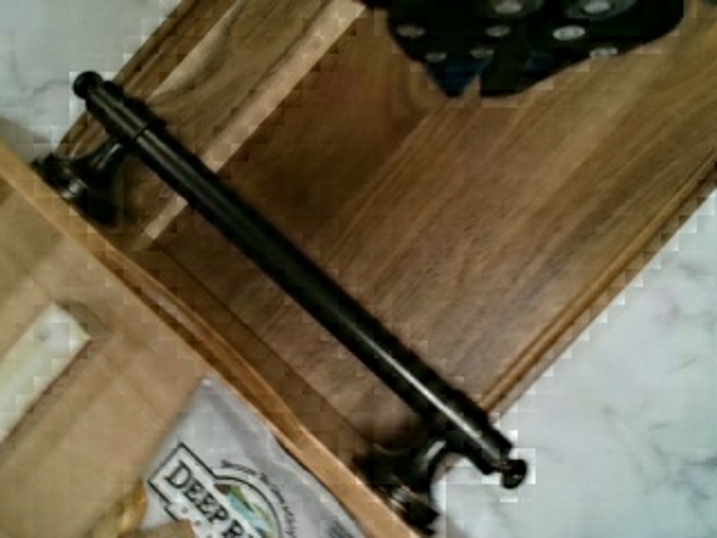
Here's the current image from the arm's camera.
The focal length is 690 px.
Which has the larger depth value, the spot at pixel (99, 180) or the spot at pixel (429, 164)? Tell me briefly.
The spot at pixel (429, 164) is deeper.

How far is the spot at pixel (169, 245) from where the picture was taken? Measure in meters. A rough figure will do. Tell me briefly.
0.42 meters from the camera.

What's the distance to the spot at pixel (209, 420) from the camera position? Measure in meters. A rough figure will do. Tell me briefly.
Around 0.38 meters.

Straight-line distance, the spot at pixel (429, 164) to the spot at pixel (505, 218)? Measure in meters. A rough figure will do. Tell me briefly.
approx 0.06 meters

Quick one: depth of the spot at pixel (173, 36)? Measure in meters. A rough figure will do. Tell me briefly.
I'd say 0.43 meters.

